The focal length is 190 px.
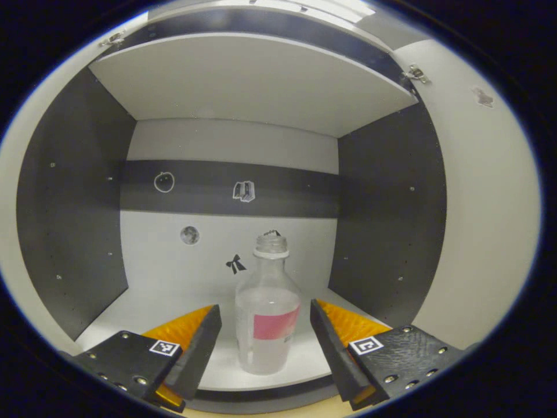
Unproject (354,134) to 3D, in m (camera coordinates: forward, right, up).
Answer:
(0.373, 0.180, 0.193)

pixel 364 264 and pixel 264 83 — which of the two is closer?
pixel 264 83

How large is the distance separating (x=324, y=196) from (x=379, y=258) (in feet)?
0.666

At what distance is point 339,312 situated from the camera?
118 mm

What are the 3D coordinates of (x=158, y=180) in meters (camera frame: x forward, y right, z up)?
(0.304, -0.233, 0.065)

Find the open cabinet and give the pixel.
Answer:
(73, 209)

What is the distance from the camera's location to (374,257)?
12.67 inches

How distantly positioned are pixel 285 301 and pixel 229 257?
0.801ft

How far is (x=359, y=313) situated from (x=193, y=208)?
16.92 inches

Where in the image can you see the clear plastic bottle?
(268,307)

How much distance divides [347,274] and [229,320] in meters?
0.284

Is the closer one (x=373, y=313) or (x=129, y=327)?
(x=129, y=327)

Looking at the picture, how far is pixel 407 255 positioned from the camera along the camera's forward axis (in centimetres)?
25.0

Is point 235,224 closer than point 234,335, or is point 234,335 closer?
point 234,335

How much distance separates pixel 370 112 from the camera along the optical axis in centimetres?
28.0

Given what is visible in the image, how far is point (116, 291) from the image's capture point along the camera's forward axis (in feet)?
0.794

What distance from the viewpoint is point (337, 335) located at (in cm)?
9.1

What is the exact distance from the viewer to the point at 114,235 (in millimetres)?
262

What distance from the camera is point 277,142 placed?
1.254 ft
